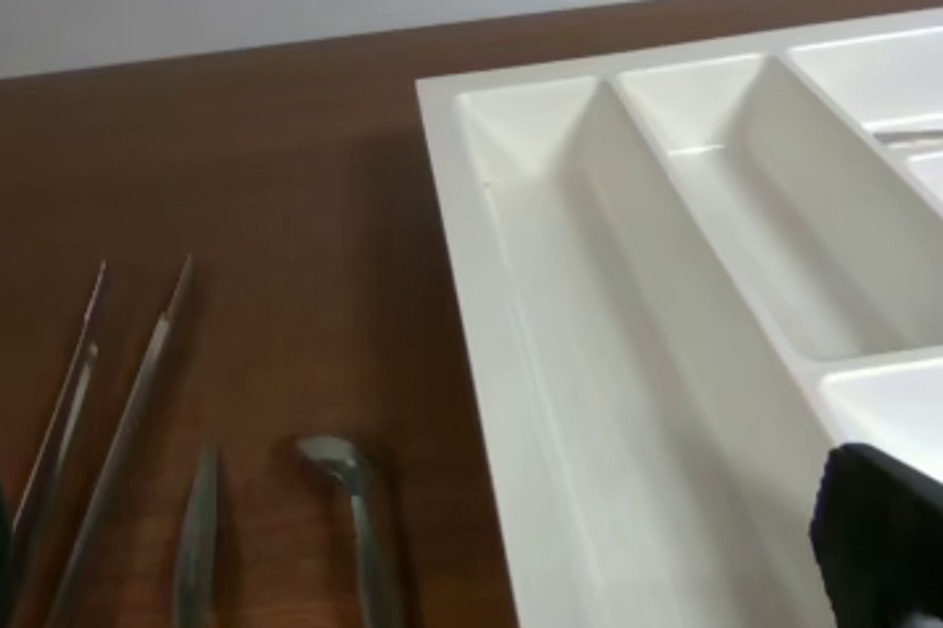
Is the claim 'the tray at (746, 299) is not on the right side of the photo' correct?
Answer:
No
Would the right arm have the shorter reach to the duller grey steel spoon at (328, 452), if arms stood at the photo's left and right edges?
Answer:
No
